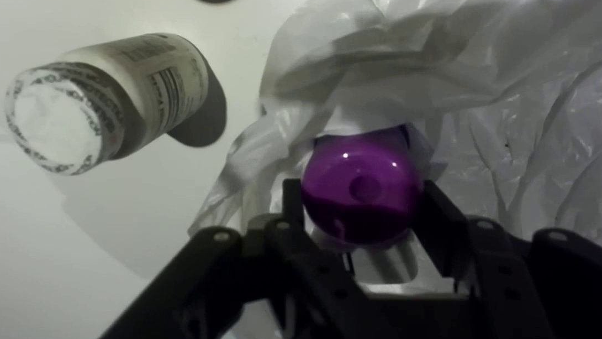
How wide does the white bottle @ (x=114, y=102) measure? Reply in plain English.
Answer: It measures about 1.7 inches.
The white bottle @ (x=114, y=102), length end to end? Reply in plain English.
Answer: Somewhere around 3.6 inches.
